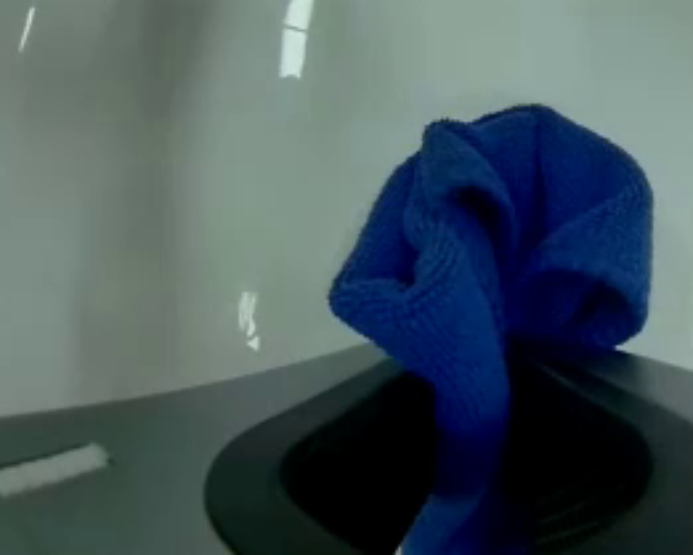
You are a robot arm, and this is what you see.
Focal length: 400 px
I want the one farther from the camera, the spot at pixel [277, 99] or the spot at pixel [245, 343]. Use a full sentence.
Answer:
Between the spot at pixel [277, 99] and the spot at pixel [245, 343], the greater distance from the camera belongs to the spot at pixel [245, 343].
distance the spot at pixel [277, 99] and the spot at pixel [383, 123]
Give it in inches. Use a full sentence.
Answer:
The spot at pixel [277, 99] and the spot at pixel [383, 123] sit about 1.6 inches from each other.
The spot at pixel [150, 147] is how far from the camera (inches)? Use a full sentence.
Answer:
The distance between the camera and the spot at pixel [150, 147] comes out to 6.2 inches.
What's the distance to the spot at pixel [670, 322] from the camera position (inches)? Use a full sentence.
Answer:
The distance between the lens and the spot at pixel [670, 322] is 4.0 inches.
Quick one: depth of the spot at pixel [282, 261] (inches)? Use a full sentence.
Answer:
The range from the camera to the spot at pixel [282, 261] is 5.7 inches.
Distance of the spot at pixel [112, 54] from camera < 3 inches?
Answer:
No
